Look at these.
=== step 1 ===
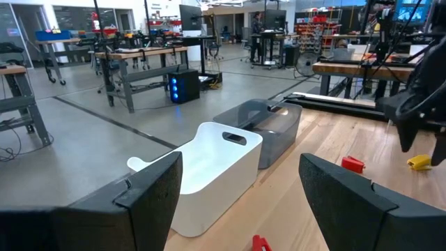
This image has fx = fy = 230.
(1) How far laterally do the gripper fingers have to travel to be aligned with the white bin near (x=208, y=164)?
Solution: left: 4.3 centimeters
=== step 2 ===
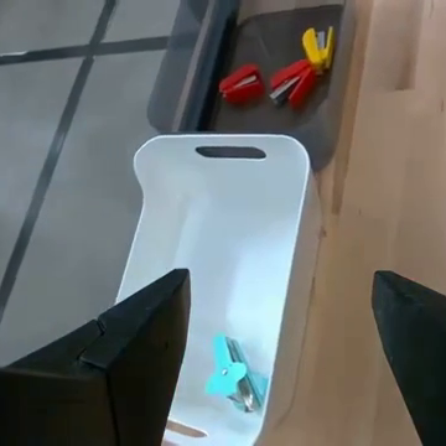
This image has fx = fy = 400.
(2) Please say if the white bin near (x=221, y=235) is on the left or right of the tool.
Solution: left
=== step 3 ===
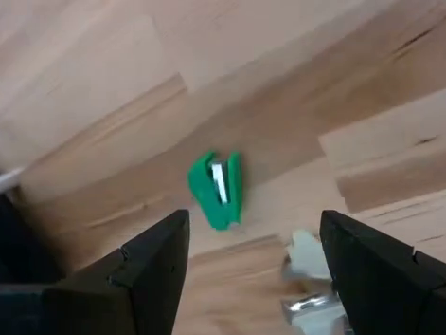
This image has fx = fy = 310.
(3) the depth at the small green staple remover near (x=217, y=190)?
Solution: around 15.2 centimeters
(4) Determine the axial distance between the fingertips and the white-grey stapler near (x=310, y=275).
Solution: around 5.2 centimeters
